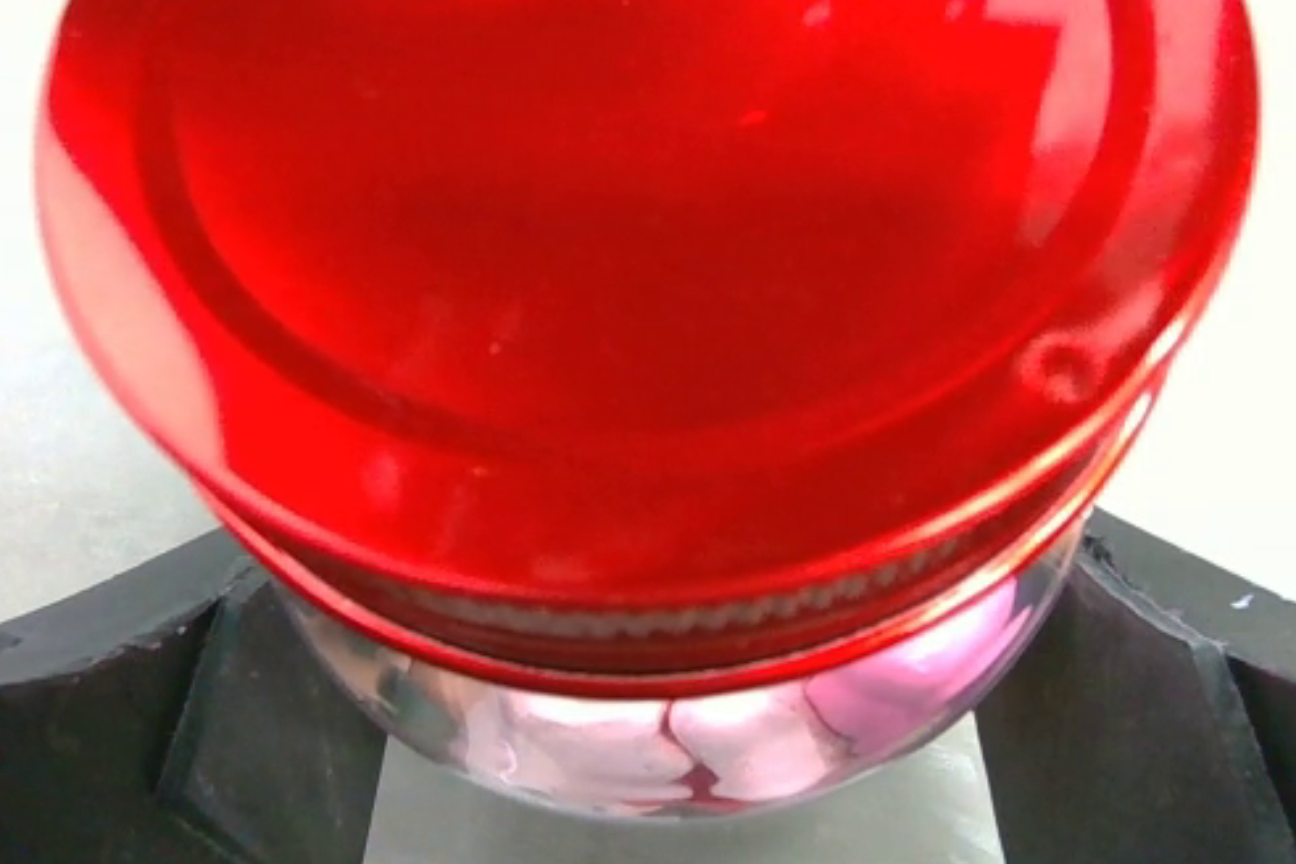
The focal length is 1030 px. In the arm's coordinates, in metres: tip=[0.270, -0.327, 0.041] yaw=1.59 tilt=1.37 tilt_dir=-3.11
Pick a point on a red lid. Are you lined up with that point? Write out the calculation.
Red lid: pixel (646, 148)
Where the gripper would land if lowered straight down: (681, 455)
Offset right in the image ≈ 0.006 m (as if seen from straight overhead; perspective puts the point's pixel left of the landing spot)
Offset up in the image ≈ -0.021 m (as if seen from straight overhead; perspective puts the point's pixel above the landing spot)
Image right, in the arm's axes = (cos(yaw), sin(yaw)) = (cos(1.59), sin(1.59)) = (-0.019, 1.000)
Image up, in the arm's axes = (-sin(yaw), cos(yaw)) = (-1.000, -0.019)
Move = offset right × image right + offset up × image up = 0.006 × (-0.019, 1.000) + (-0.021) × (-1.000, -0.019) = (0.021, 0.006) m
New position = tip + move = (0.270, -0.327) + (0.021, 0.006) = (0.291, -0.321) m
Distance to move = √(0.021² + 0.006²) = 0.022 m
Lined up (within 0.02 m)? 0.022 ≥ 0.02, so no
